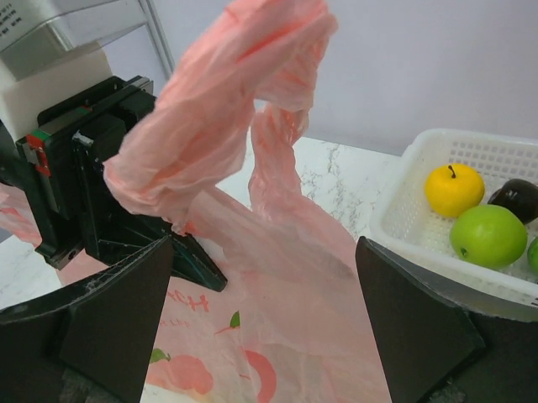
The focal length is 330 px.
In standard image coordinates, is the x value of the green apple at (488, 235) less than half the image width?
no
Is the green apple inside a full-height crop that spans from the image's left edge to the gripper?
no
